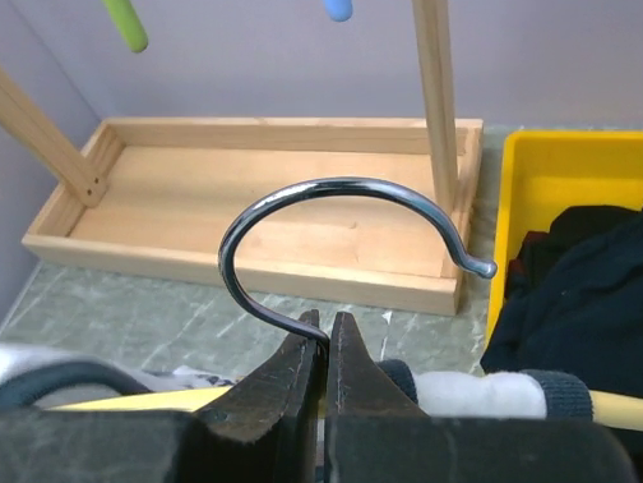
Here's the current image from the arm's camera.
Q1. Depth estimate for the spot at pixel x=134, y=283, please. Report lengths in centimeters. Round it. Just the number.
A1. 66

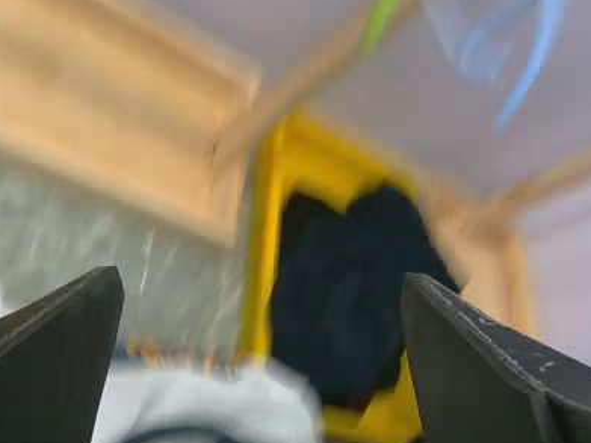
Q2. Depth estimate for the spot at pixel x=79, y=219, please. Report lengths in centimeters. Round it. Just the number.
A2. 57

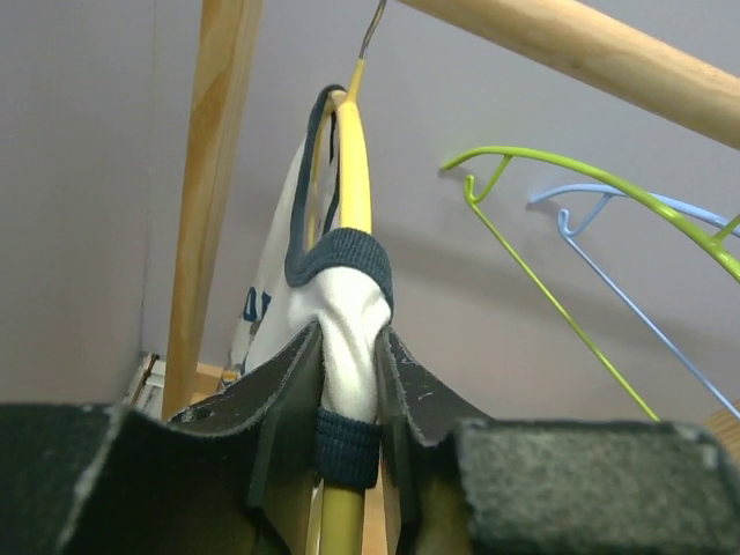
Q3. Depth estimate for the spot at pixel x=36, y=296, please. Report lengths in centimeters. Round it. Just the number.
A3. 29

